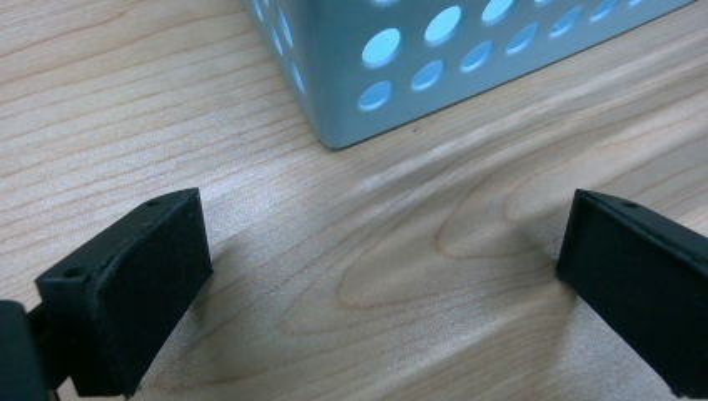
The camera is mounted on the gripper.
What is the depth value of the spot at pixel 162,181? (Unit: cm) 10.9 centimeters
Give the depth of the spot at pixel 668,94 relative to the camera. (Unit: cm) 12.3 centimeters
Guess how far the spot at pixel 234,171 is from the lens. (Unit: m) 0.110 meters
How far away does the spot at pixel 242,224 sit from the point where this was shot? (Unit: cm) 10.3 centimeters
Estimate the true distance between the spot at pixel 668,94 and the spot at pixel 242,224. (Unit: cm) 14.7 centimeters
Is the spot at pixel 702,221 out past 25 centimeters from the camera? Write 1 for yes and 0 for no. 0
